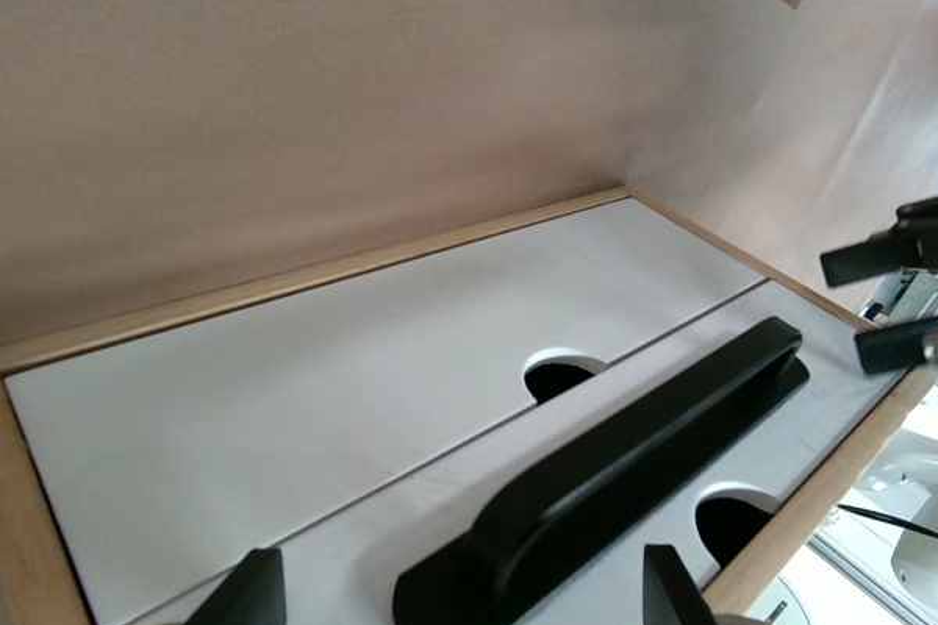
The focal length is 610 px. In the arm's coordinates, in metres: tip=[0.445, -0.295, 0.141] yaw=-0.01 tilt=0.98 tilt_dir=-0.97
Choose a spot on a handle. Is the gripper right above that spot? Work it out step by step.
Handle: at (610, 500)
Spot straight below the gripper: (467, 557)
Offset right in the image ≈ 0.049 m
Offset up in the image ≈ -0.018 m, after correcting for the viewing angle (in raw pixels, the point is above the landing spot)
Image right, in the arm's axes = (cos(yaw), sin(yaw)) = (cos(-0.01), sin(-0.01)) = (1.000, -0.010)
Image up, in the arm's axes = (-sin(yaw), cos(yaw)) = (0.010, 1.000)
Move = offset right * image right + offset up * image up = 0.049 * (1.000, -0.010) + (-0.018) * (0.010, 1.000) = (0.049, -0.018) m
Goal = tip + move = (0.445, -0.295) + (0.049, -0.018) = (0.494, -0.313) m
Length of the move = sqrt(0.049^2 + (-0.018)^2) = 0.052 m
Lined up (within 0.02 m)? 0.052 >= 0.02, so no
